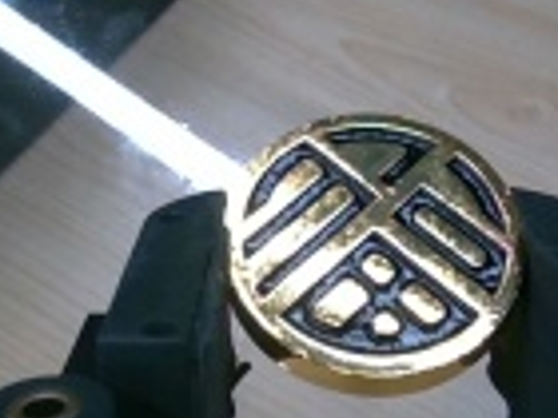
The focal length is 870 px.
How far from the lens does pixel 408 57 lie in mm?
274

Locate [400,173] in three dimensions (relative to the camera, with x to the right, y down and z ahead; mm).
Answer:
(14, -4, 98)

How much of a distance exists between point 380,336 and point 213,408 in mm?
20

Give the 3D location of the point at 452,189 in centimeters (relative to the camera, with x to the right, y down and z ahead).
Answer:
(1.9, -0.2, 9.6)

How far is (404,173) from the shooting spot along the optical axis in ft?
0.32

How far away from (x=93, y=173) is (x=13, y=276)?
0.04 m

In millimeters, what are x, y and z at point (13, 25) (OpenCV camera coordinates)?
(-73, -51, 240)

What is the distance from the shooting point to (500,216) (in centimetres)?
9.3

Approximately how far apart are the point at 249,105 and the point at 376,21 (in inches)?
2.08

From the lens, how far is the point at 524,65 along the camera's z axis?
26.8 cm

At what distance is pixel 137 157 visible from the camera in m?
0.26

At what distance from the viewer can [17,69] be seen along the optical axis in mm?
248

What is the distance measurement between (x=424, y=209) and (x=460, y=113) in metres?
0.17

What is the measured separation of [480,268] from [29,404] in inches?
1.84

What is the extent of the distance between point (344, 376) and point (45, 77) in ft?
0.65

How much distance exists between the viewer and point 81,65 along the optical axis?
0.27 metres

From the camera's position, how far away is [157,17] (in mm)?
293

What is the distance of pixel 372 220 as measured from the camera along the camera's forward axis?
9.5cm
